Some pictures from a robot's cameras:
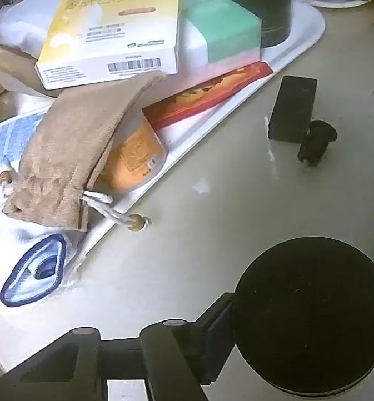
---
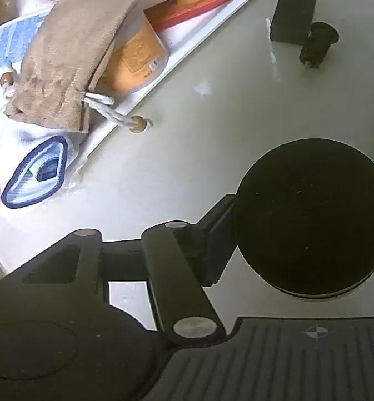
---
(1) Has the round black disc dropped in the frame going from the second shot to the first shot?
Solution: yes
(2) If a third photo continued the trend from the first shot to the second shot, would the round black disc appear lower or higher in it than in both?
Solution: higher
